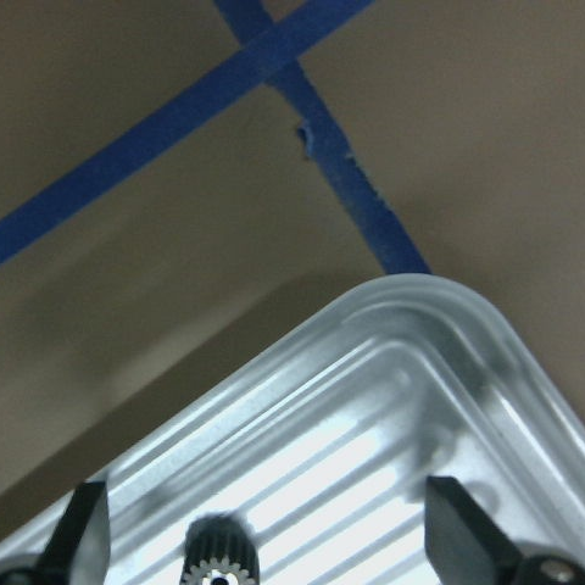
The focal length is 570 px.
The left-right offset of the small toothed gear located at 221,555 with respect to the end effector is 12 millimetres to the left.
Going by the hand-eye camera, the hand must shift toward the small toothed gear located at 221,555 down.
